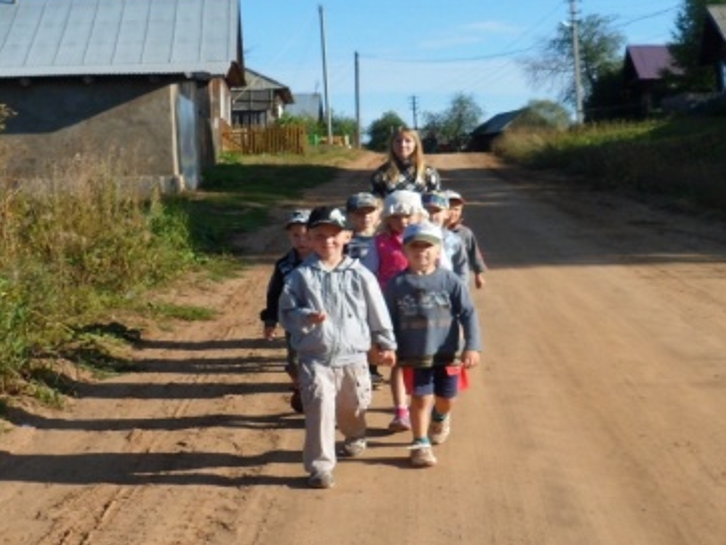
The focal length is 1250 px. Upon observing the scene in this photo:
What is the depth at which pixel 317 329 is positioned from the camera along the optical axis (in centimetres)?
637

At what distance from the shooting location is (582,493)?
6.02 metres

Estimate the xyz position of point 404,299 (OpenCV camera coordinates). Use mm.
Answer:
(219, 142, 6673)

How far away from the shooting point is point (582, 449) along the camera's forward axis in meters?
6.74

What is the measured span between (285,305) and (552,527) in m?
1.83

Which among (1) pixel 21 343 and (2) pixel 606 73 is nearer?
(1) pixel 21 343

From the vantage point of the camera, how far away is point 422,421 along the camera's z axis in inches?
262

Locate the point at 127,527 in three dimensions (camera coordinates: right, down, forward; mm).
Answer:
(-1062, 1149, 5792)

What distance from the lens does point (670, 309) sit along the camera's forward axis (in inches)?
427

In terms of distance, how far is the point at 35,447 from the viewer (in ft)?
23.5

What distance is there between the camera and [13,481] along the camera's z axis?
21.5 feet

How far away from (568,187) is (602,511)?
22.4 meters

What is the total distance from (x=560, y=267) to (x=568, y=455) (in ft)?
24.2

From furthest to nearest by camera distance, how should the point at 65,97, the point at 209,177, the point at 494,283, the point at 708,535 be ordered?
the point at 209,177
the point at 65,97
the point at 494,283
the point at 708,535

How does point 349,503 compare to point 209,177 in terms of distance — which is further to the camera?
point 209,177

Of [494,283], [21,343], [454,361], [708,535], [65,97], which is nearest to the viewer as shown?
[708,535]

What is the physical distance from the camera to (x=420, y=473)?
645cm

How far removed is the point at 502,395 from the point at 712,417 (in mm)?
1368

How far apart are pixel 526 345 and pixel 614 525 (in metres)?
4.04

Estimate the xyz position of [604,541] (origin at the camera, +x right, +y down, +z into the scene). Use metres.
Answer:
(1.03, 1.14, 5.39)

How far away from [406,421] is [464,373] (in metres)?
0.53

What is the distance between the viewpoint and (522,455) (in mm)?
6674
